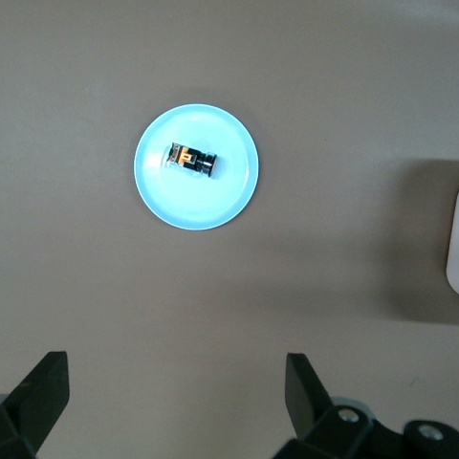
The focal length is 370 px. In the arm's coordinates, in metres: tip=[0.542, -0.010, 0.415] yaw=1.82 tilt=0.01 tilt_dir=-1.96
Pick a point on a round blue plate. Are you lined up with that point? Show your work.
Round blue plate: at (189, 200)
Going straight down, the gripper lands at: (196, 251)
Error right in the picture: about -0.008 m
Error up in the picture: about 0.081 m
Picture right, in the arm's axes = (cos(yaw), sin(yaw)) = (cos(1.82), sin(1.82)) = (-0.247, 0.969)
Picture up, in the arm's axes = (-sin(yaw), cos(yaw)) = (-0.969, -0.247)
Move = error right * picture right + error up * picture up = -0.008 * (-0.247, 0.969) + 0.081 * (-0.969, -0.247) = (-0.077, -0.028) m
New position = tip + move = (0.542, -0.010) + (-0.077, -0.028) = (0.465, -0.038) m
Length of the move = sqrt((-0.077)^2 + (-0.028)^2) = 0.082 m
Lined up (within 0.02 m)? 0.082 >= 0.02, so no
